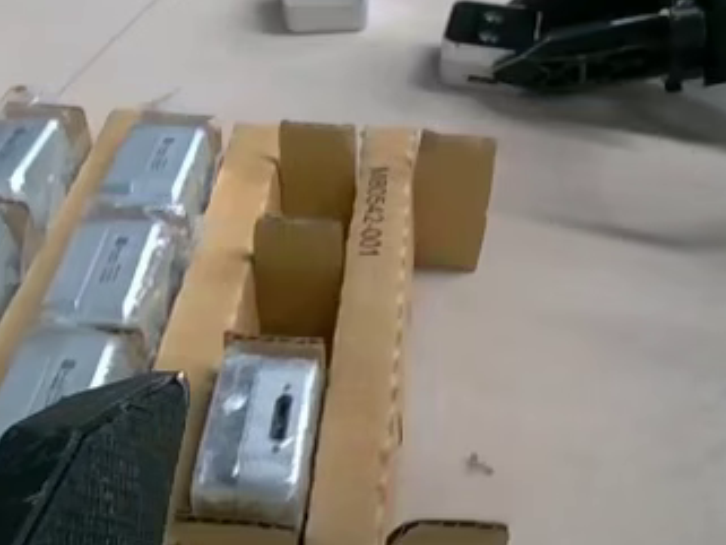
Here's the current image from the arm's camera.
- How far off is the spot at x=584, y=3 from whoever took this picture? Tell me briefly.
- Approximately 386 mm.
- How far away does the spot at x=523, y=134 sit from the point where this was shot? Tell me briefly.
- Maybe 371 mm.
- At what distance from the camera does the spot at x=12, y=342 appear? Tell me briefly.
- Looks like 226 mm.
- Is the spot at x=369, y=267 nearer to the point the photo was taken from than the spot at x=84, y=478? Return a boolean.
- false
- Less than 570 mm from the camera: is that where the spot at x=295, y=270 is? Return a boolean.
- true
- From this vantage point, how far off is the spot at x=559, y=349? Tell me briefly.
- 281 mm.
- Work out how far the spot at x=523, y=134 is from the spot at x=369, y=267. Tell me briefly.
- 145 mm or so.
